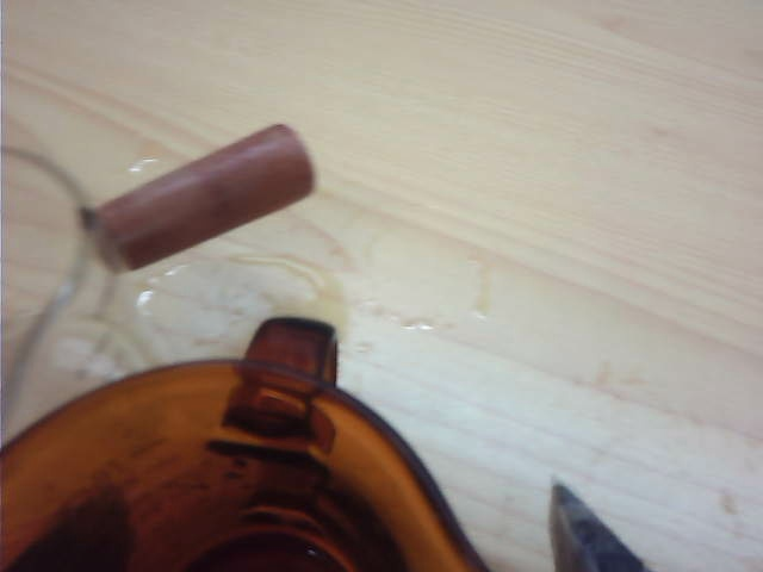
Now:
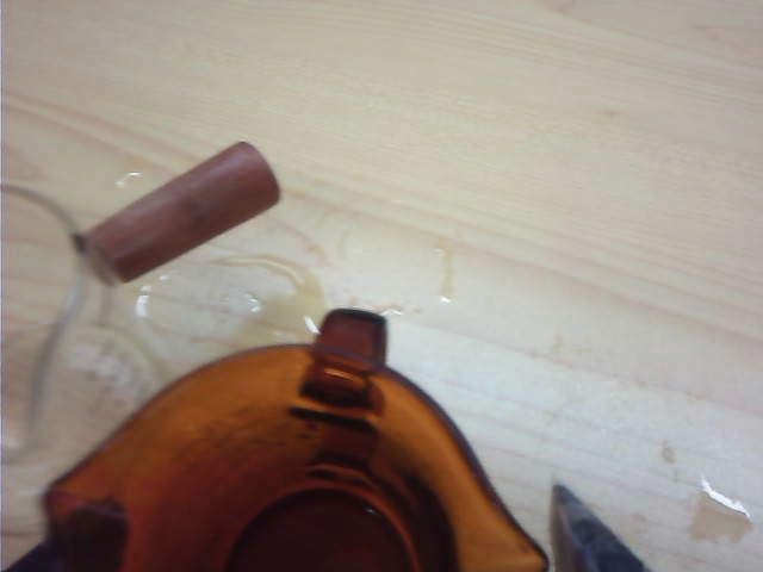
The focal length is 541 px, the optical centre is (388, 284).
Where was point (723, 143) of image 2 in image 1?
out of view
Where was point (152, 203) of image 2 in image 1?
[171, 182]
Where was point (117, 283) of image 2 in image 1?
[123, 270]
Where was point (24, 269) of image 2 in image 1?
[23, 252]
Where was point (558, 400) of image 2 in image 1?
[606, 436]
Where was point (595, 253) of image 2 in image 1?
[644, 276]
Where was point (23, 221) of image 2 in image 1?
[26, 200]
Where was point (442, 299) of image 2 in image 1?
[477, 315]
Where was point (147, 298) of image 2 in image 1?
[151, 294]
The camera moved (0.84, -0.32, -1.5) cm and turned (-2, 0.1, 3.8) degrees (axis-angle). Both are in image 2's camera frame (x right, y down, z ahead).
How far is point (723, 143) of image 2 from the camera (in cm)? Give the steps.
Same point in image 1: out of view, so can't triangulate
Depth by eye ≈ 21.5 cm
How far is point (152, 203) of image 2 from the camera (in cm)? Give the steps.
Same point in image 1: (171, 182)
Lens distortion: small
Without the rotation = (171, 182) rotated by (2, -0.1, -3.8) degrees = (161, 177)
Parallax in y = 177 − 203 = -26 px
Pixels from centre = 177 − 284 = -107 px
Depth = (focal length × move down − pixels from centre × move ahead) / parallax = (541 × (-0.32) − (-107) × (-1.5)) / (-26) = (-173.12 − 160.5) / (-26) = -333.62 / (-26) = 12.8 cm
